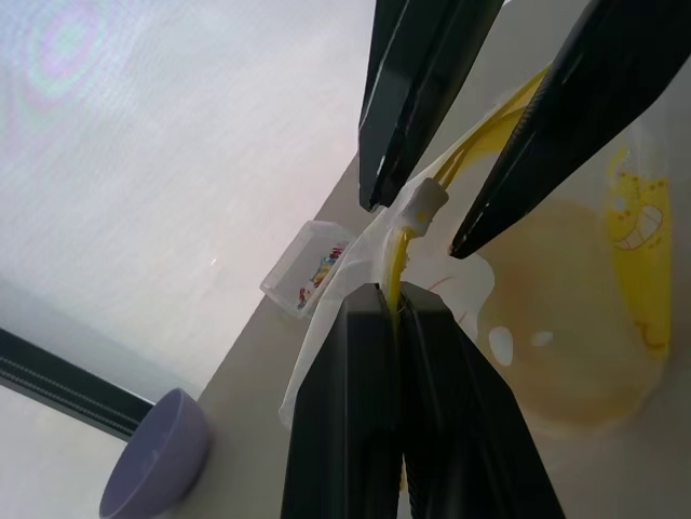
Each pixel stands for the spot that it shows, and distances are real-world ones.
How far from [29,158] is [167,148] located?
0.666 ft

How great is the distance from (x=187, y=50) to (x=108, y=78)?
0.14 m

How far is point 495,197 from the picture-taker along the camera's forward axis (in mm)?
84

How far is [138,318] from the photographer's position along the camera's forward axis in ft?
2.63

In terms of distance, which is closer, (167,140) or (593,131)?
(593,131)

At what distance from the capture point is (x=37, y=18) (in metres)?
0.62

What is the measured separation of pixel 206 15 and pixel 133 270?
1.511 feet

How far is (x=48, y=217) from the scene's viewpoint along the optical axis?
68.8 cm

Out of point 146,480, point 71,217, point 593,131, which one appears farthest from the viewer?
point 71,217

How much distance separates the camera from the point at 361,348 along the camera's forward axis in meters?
0.07

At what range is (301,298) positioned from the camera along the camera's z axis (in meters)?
0.54

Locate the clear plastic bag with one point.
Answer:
[582, 325]

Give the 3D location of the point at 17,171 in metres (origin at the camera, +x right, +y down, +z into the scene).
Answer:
(-0.497, -0.135, 0.653)

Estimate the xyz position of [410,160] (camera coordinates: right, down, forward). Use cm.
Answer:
(1.3, -1.9, 8.2)

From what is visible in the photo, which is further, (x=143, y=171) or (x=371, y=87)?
(x=143, y=171)

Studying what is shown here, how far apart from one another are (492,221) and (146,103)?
0.77 m

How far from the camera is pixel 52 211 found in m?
0.69

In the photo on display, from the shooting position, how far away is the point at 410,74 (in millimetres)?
71
